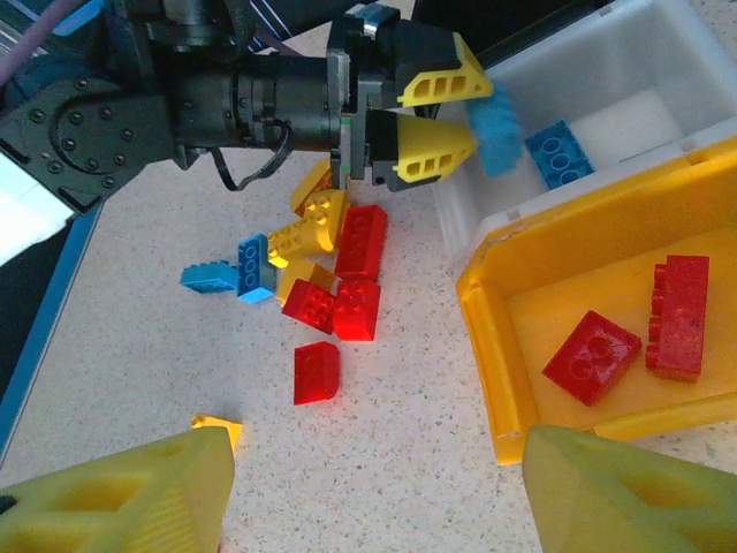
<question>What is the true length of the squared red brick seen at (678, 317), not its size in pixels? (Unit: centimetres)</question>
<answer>6.8cm</answer>
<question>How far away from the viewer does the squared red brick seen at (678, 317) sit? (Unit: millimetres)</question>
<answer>236mm</answer>
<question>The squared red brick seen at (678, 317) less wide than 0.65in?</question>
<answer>No</answer>
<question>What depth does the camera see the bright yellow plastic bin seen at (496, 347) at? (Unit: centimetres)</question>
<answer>27.0cm</answer>
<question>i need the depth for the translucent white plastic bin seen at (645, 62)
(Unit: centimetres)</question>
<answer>29.5cm</answer>
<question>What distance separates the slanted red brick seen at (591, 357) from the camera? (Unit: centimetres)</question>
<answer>25.9cm</answer>
